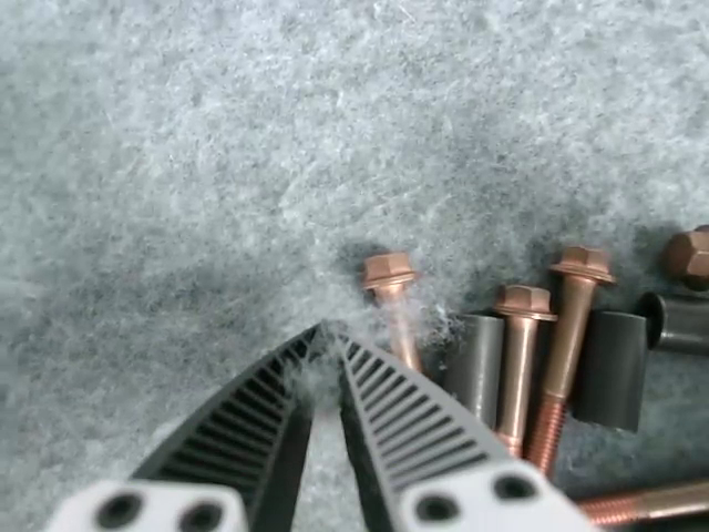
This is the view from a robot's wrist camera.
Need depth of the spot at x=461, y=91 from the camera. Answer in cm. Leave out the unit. 16.8
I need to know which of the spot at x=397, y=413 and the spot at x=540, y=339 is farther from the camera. spot at x=540, y=339
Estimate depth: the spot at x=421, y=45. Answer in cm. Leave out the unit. 17.0
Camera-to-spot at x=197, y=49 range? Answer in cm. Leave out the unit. 17.4
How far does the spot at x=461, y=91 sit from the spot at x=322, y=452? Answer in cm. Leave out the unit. 12.5
